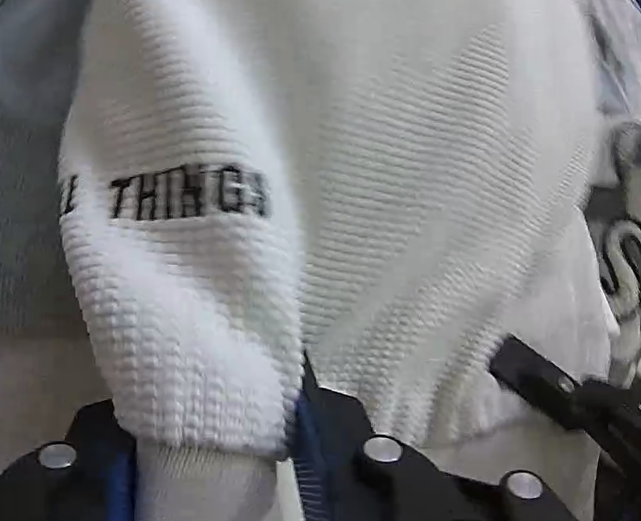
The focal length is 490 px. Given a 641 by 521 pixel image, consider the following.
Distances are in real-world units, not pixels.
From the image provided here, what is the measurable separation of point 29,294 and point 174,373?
0.093 metres

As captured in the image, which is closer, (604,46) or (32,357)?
(32,357)

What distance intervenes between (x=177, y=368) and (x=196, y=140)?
4.4cm

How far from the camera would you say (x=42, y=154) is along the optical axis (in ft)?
0.462

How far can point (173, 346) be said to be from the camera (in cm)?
8.3

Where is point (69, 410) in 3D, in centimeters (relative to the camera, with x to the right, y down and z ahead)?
(-8.7, 5.5, 14.9)

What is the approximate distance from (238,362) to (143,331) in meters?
0.019

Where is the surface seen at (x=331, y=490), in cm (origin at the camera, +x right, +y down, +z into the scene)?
(0.3, 3.8, 7.3)

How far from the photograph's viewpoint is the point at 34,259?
14.1 centimetres

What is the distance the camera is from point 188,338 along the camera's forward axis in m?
0.084

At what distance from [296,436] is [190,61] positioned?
80 mm

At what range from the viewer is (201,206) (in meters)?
0.090

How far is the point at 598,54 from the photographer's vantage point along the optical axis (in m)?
0.491

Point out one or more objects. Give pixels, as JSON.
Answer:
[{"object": "white ribbed knit sweater", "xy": [320, 65]}]

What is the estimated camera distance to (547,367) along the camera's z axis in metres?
0.174

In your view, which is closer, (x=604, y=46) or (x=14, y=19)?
(x=14, y=19)

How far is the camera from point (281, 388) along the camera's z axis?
0.093 m

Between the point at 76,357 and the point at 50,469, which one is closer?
the point at 50,469
